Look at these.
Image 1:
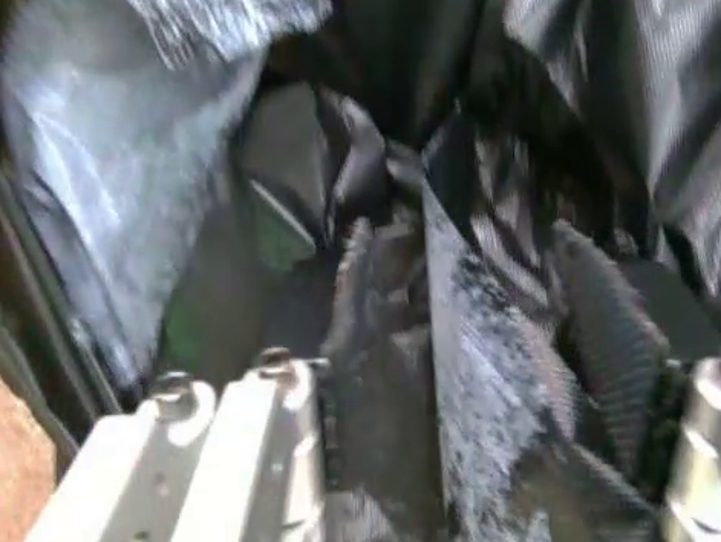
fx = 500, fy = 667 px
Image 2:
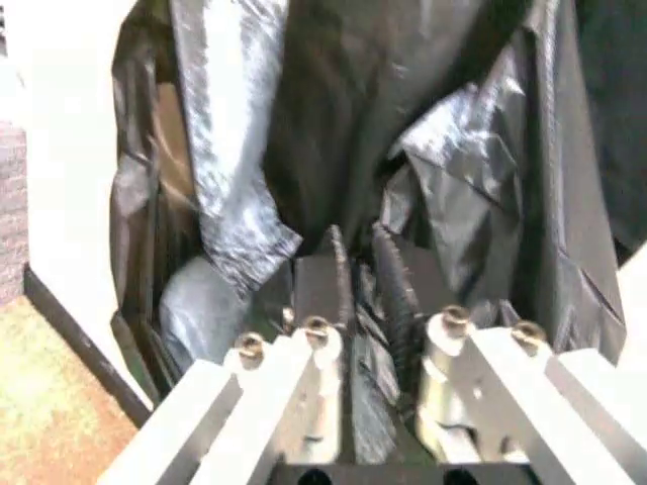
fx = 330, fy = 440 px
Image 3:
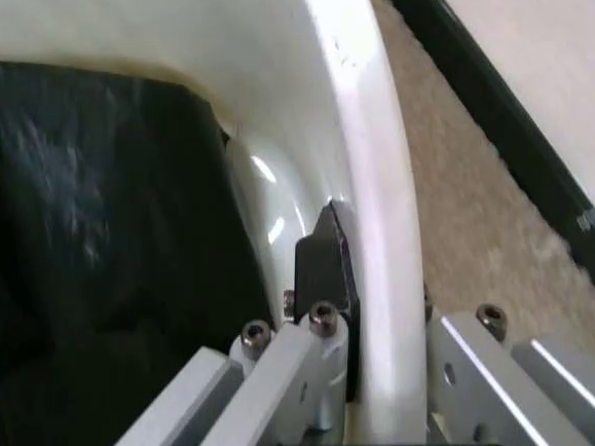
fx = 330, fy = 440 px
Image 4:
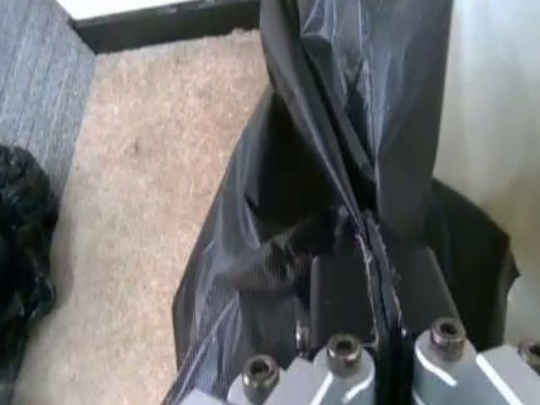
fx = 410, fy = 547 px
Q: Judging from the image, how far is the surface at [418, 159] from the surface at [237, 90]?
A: A string stretched from the surface at [418, 159] to the surface at [237, 90] would measure 49.1 centimetres.
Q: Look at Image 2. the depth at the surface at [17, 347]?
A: The depth of the surface at [17, 347] is 60.1 centimetres.
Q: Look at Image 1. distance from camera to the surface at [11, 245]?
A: The surface at [11, 245] lies at roughly 13.8 centimetres from the camera.
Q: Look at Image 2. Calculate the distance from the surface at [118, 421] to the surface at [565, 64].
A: A string stretched from the surface at [118, 421] to the surface at [565, 64] would measure 72.6 centimetres.
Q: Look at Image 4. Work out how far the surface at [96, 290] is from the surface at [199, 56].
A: The surface at [96, 290] and the surface at [199, 56] sit about 29.1 centimetres from each other.
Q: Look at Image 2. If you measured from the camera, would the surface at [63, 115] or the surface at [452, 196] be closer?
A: Between the surface at [452, 196] and the surface at [63, 115], the nearer to the camera turns out to be the surface at [452, 196].
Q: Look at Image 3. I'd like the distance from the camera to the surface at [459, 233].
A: Relative to the camera, the surface at [459, 233] sits at a depth of 34.2 centimetres.
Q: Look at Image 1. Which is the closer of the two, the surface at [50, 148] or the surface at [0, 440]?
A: Between the surface at [50, 148] and the surface at [0, 440], the one closer to the camera is the surface at [50, 148].
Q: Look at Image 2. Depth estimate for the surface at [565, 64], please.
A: From the lens, the surface at [565, 64] is about 16.7 centimetres away.
